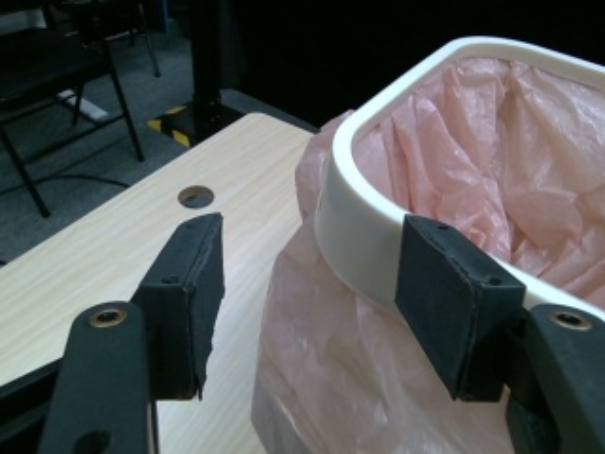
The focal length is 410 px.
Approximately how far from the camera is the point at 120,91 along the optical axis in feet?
4.786

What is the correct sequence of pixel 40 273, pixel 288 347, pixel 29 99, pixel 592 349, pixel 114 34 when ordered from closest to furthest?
1. pixel 592 349
2. pixel 288 347
3. pixel 40 273
4. pixel 29 99
5. pixel 114 34

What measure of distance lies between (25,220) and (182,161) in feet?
3.408

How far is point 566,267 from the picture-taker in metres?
0.228

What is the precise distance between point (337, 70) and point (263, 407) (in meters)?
1.390

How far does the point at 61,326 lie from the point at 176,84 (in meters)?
1.957

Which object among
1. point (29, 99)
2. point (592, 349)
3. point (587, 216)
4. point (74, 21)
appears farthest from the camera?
point (74, 21)

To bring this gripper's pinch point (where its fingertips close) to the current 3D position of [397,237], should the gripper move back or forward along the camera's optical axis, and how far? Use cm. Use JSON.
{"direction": "back", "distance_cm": 1.8}

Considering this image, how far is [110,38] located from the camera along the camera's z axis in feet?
7.740

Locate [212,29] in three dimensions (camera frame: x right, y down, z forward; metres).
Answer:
(-0.340, -0.744, 1.523)

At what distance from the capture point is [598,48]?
952 millimetres

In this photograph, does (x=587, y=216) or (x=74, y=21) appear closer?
(x=587, y=216)

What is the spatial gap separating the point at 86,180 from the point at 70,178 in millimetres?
58

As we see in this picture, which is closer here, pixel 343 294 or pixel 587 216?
pixel 343 294

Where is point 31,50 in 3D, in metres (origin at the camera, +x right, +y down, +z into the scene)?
(-0.901, -0.588, 1.301)

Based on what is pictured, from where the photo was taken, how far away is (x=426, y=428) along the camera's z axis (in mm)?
128

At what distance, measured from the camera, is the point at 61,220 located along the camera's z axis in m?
1.347

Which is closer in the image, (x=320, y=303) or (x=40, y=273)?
(x=320, y=303)

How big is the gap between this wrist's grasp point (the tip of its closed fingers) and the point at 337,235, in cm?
1.8

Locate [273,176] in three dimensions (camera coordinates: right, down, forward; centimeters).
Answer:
(-4.5, -7.5, 61.6)

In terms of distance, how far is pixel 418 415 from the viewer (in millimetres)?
128

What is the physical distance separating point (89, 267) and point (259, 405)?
1.167 feet

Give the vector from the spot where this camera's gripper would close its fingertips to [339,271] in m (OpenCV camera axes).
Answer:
(0.009, 0.007, 0.019)

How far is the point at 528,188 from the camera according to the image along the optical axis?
22.5 centimetres

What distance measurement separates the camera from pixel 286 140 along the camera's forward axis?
69.0 cm

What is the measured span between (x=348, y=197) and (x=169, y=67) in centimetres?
242.3

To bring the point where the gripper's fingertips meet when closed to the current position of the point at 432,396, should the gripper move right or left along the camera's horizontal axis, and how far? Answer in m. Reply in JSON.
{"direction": "right", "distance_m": 0.037}
